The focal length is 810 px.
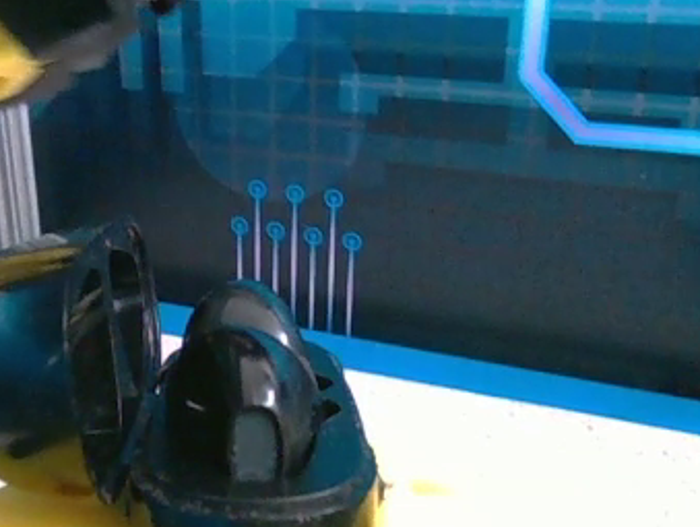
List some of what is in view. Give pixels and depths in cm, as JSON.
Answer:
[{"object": "round black plastic charging case", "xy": [244, 499], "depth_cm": 6.7}]

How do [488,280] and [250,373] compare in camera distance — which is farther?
[488,280]

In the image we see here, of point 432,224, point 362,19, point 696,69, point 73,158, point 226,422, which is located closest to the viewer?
point 226,422

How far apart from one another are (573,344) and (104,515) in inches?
26.60

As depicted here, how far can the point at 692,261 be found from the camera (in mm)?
662

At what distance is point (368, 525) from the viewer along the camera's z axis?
7.2 cm

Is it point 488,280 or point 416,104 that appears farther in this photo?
point 488,280

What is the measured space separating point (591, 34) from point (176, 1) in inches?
19.50

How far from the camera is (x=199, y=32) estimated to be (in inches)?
27.32

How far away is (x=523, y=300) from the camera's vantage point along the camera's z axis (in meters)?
0.713

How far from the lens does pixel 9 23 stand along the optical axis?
0.512ft

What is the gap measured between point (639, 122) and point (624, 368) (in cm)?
20.9

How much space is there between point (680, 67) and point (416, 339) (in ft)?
1.035

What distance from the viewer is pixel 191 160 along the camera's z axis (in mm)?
748

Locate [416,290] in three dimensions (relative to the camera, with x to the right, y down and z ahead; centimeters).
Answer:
(5.7, 2.3, 73.7)

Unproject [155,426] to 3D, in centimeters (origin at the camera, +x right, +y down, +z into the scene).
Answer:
(-1.8, 1.5, 7.2)

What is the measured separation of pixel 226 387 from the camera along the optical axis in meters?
0.070

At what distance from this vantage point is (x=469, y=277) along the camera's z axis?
718 mm
